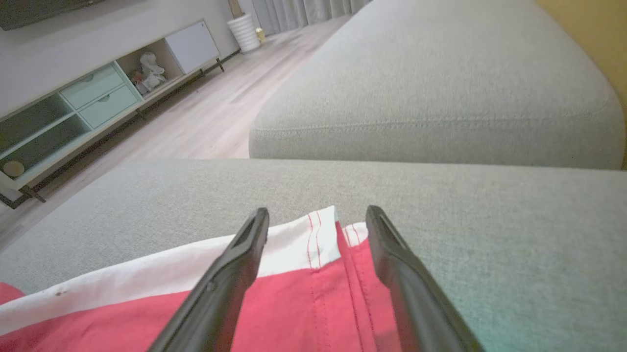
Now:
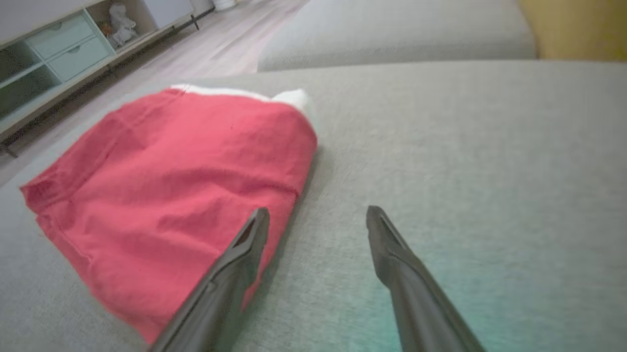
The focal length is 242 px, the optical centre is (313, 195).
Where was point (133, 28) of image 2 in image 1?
[162, 74]
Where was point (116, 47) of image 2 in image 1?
[145, 93]
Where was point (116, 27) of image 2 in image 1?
[146, 74]
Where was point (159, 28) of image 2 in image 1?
[186, 73]
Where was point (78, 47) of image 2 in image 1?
[108, 95]
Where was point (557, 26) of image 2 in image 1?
out of view
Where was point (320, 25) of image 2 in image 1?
[319, 89]
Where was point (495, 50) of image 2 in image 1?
[564, 128]
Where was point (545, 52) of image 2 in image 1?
out of view
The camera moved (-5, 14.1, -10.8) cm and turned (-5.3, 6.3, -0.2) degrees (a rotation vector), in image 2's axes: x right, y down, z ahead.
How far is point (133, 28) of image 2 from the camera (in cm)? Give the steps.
Match in image 1: (162, 74)
Lens distortion: too large to triangulate
Depth ≈ 204.3 cm
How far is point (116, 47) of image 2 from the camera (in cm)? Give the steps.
Match in image 1: (145, 93)
Lens distortion: too large to triangulate
Depth ≈ 192.3 cm
